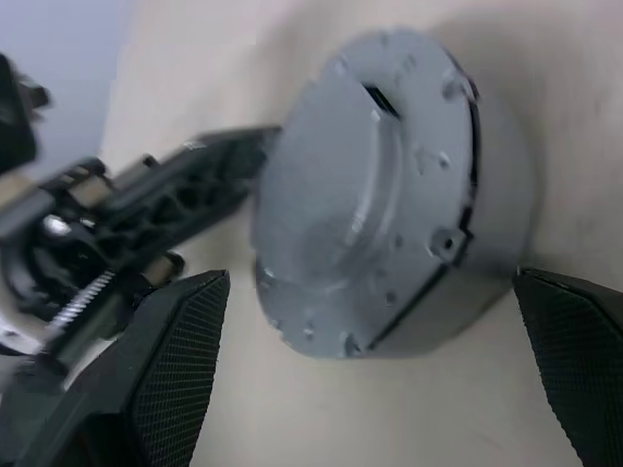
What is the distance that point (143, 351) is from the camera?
0.210 ft

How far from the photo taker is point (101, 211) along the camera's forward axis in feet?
0.483

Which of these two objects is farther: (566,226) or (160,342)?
(566,226)

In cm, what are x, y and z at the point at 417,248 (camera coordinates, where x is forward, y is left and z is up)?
(8.6, -2.1, -0.3)

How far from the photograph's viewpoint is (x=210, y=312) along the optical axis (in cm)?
8.7

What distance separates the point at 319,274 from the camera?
4.37 inches

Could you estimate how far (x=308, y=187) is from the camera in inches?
4.71

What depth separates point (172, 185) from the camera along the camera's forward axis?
0.485 feet

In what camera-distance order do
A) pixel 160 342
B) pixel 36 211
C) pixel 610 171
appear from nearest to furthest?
pixel 160 342 < pixel 610 171 < pixel 36 211

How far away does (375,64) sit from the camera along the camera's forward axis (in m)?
0.108

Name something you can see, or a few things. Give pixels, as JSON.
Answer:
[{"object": "motor housing", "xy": [501, 225]}]

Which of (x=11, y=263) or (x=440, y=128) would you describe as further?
(x=11, y=263)

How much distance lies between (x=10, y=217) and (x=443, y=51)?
141 mm

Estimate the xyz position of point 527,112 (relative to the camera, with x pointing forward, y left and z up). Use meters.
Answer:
(0.108, -0.055, 0.031)

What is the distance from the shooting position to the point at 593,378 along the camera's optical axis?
0.070 m

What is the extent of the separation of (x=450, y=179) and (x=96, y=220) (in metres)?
0.119

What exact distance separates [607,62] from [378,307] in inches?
3.04

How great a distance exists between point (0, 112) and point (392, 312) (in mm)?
152
